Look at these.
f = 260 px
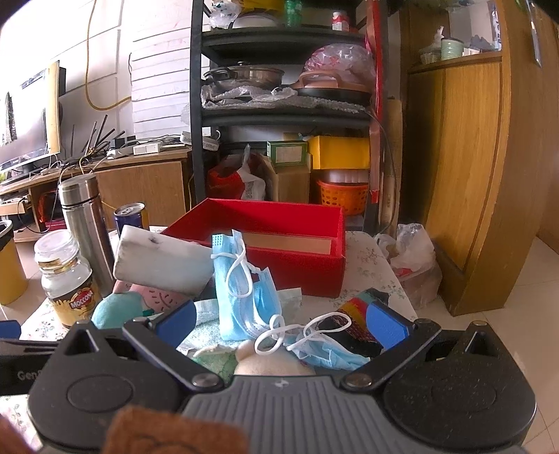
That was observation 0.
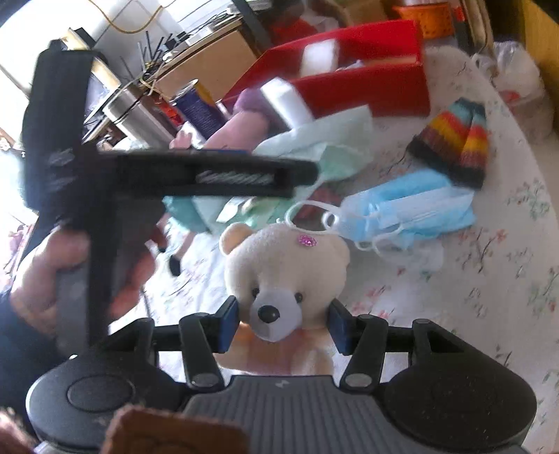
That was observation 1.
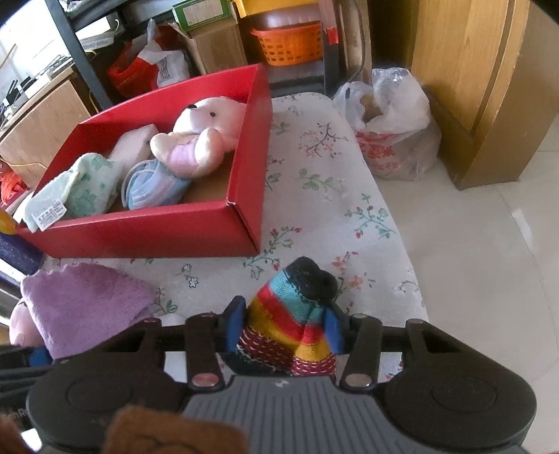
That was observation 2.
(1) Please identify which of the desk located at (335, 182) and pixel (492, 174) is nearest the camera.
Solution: desk located at (335, 182)
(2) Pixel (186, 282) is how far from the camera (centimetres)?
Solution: 19.5
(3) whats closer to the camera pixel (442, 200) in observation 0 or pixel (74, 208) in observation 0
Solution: pixel (74, 208) in observation 0
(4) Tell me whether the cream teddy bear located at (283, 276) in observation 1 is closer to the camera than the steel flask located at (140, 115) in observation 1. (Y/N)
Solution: Y
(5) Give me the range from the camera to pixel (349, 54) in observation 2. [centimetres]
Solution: 48.3
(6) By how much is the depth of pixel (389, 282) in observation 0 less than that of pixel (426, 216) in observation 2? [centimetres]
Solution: 11.4
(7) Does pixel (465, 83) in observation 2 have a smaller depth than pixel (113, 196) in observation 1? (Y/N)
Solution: N
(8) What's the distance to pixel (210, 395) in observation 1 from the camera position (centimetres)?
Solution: 5.0
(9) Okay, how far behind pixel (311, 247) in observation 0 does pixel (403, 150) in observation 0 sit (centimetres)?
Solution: 52.8
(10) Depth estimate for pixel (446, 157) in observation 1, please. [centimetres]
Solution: 18.3
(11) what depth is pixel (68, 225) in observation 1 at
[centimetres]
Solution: 8.6
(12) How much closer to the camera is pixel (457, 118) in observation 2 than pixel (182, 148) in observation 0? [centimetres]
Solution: 39.2
